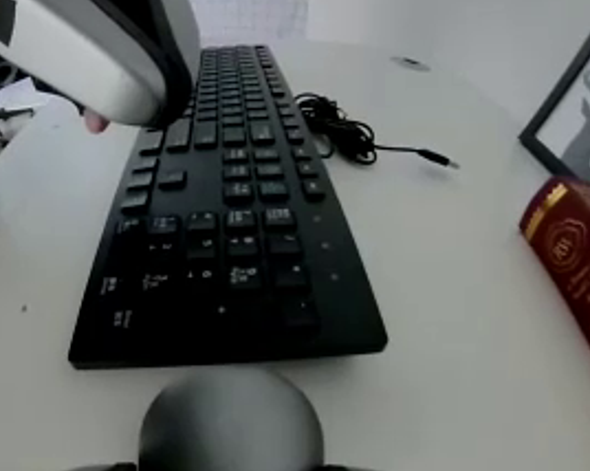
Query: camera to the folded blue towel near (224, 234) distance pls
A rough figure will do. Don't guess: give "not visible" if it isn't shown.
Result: not visible
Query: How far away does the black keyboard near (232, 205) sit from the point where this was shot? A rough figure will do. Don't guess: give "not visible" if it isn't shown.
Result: 17 centimeters
